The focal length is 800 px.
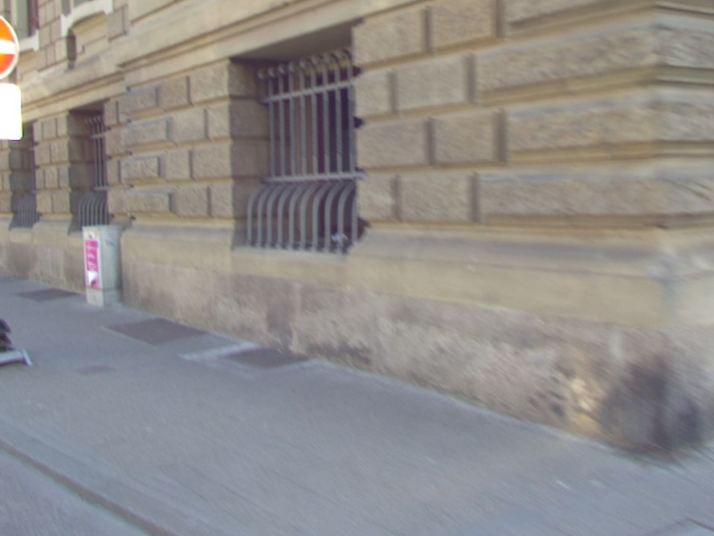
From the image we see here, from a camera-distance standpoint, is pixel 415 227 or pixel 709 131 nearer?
pixel 709 131

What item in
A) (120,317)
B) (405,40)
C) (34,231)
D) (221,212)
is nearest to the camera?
(405,40)

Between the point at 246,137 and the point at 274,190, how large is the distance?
63cm

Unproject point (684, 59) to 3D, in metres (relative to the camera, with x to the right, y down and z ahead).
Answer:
(1.72, -1.06, 4.16)

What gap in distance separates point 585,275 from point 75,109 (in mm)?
9198

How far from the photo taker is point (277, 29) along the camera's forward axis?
7012 millimetres

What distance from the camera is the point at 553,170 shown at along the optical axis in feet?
15.8

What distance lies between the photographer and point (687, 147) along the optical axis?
170 inches

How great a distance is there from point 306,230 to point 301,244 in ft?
3.19

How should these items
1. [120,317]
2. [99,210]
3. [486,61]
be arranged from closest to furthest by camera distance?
1. [486,61]
2. [120,317]
3. [99,210]

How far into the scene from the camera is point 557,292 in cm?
471

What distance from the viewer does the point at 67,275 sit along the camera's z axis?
474 inches

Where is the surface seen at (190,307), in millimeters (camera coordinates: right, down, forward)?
(-1739, 395, 8424)

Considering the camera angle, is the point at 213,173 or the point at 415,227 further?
the point at 213,173

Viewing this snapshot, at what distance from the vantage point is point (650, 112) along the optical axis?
13.8 feet

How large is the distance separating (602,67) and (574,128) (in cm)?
36

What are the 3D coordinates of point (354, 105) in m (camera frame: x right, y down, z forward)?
(-0.02, -1.37, 6.84)

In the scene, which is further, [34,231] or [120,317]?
[34,231]

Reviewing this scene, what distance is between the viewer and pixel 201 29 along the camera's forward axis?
7.86 meters

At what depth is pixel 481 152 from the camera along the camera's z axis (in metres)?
5.19

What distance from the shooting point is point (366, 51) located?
6019 millimetres

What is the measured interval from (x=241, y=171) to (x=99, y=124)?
15.8 ft

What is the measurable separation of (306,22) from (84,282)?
6.35 metres
